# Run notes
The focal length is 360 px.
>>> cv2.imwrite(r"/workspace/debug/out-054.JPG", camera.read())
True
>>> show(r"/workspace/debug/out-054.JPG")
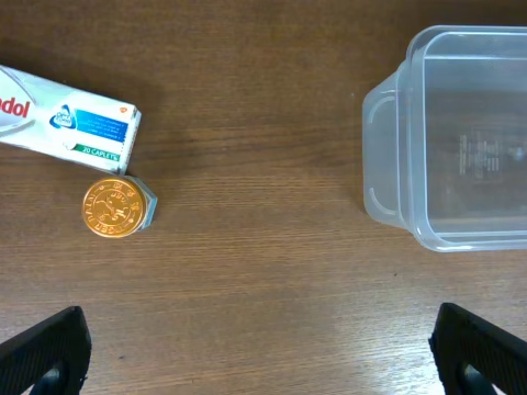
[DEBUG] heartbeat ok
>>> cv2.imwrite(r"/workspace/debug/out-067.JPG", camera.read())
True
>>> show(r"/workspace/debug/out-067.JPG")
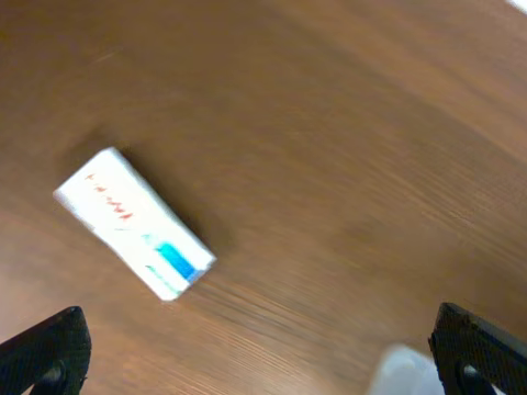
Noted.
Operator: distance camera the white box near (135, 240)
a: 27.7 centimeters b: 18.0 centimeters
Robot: a
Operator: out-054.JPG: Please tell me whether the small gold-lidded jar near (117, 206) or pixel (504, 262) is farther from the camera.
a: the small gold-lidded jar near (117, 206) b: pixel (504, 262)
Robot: b
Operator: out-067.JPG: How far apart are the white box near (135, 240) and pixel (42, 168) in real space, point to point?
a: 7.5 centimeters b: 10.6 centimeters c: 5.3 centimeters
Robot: b
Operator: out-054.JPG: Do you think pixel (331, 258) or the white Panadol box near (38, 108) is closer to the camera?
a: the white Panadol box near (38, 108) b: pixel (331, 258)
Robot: a
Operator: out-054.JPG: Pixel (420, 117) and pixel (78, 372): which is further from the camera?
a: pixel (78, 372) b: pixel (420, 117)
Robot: b
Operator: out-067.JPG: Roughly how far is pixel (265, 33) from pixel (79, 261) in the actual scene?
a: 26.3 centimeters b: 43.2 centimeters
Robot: a
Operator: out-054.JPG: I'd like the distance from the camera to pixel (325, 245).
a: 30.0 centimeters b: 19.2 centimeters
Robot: a
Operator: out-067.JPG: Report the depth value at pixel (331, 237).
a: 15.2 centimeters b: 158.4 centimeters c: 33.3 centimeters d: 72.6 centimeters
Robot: c
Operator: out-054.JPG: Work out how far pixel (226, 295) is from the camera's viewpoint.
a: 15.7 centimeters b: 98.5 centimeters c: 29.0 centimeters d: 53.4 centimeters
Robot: c
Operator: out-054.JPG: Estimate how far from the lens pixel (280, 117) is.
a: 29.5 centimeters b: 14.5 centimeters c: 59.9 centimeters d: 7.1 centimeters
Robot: a
